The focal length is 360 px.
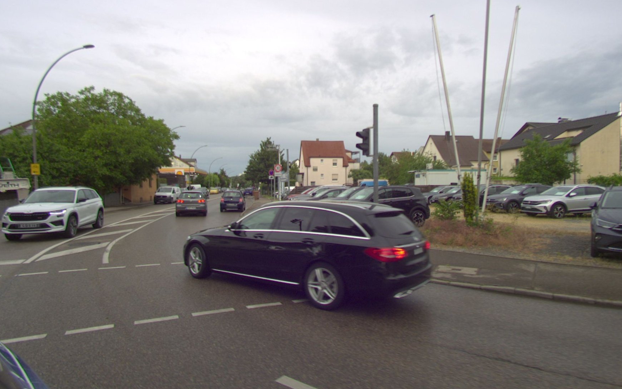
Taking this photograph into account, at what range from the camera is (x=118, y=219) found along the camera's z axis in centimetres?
1921

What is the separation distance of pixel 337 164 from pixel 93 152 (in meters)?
48.8

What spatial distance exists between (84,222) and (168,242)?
12.7ft

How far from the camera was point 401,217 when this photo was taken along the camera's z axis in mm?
4487

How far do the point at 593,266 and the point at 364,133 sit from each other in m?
5.00

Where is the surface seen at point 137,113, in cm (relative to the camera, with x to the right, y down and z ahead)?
(-1621, -739, 3298)

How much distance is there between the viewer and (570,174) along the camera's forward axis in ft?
104

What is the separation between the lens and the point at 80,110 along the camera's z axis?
29844 millimetres

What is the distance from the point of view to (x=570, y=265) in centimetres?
695

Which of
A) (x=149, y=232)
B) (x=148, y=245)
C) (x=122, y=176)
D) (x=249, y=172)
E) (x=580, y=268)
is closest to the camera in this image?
(x=580, y=268)

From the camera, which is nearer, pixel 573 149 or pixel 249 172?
pixel 573 149

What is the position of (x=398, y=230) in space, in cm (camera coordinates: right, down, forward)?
(108, 43, 445)

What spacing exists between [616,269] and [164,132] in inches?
1309

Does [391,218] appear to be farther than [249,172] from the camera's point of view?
No

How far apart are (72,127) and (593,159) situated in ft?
165

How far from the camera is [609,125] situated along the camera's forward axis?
35.8 meters

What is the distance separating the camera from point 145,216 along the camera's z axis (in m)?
21.6

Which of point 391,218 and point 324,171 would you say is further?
point 324,171

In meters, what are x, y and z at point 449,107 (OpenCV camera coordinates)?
(4.39, -2.68, 11.41)

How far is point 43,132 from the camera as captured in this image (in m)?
30.2

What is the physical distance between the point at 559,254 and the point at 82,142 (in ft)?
113

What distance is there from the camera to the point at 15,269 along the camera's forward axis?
284 inches

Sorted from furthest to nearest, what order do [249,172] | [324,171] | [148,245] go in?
[324,171], [249,172], [148,245]
